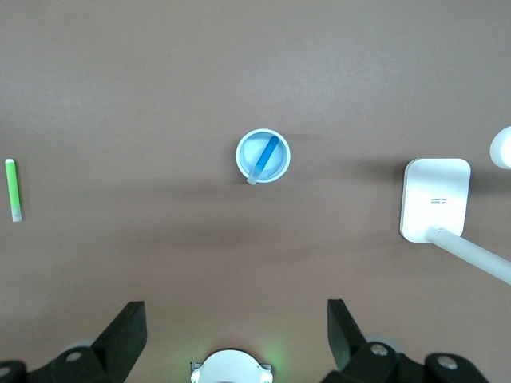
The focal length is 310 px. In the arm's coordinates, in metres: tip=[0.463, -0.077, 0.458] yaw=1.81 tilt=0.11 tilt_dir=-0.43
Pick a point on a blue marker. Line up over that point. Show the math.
Blue marker: pixel (265, 159)
Spot straight below the gripper: (264, 176)
Gap right in the picture ≈ 0.004 m
Gap up in the picture ≈ 0.041 m
Picture right, in the arm's axes = (cos(yaw), sin(yaw)) = (cos(1.81), sin(1.81)) = (-0.237, 0.972)
Picture up, in the arm's axes = (-sin(yaw), cos(yaw)) = (-0.972, -0.237)
Move = gap right × picture right + gap up × picture up = 0.004 × (-0.237, 0.972) + 0.041 × (-0.972, -0.237) = (-0.041, -0.006) m
Target = tip + move = (0.463, -0.077) + (-0.041, -0.006) = (0.422, -0.083) m
Distance to move = √((-0.041)² + (-0.006)²) = 0.041 m
Lined up before moving (within 0.02 m)? 0.041 ≥ 0.02, so no
